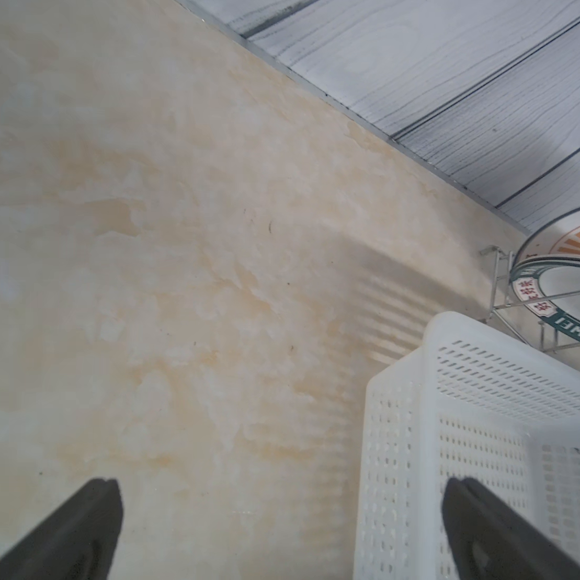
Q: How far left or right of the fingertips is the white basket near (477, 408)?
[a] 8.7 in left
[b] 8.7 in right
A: b
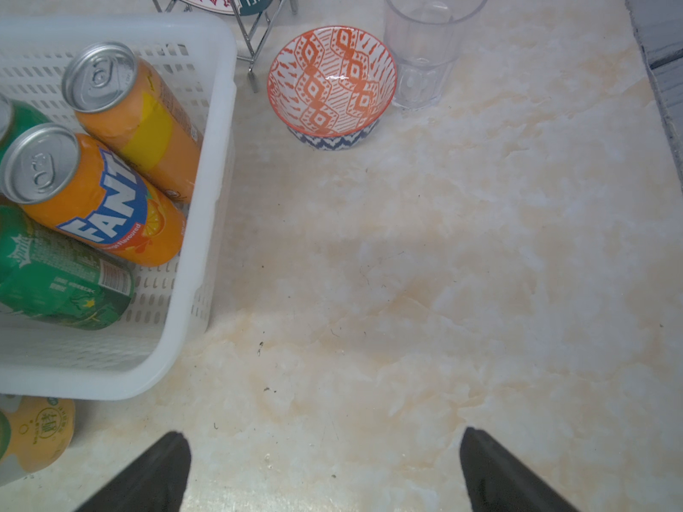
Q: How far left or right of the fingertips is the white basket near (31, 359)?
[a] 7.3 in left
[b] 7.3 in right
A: a
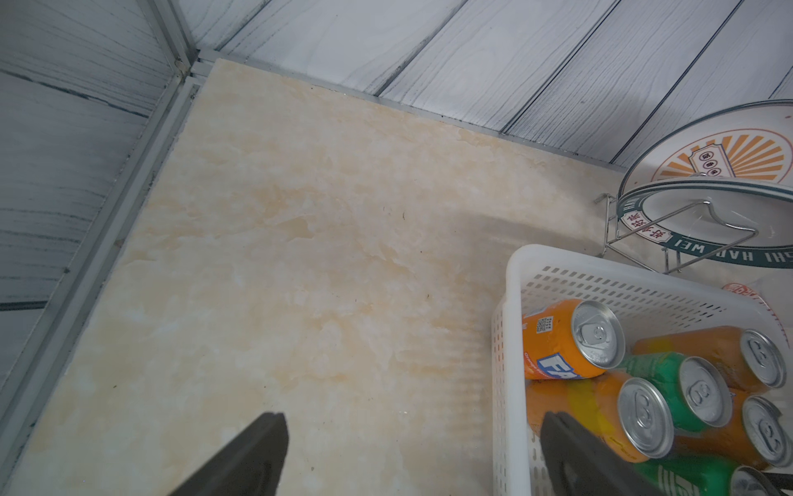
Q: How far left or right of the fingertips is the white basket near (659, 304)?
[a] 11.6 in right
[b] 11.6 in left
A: a
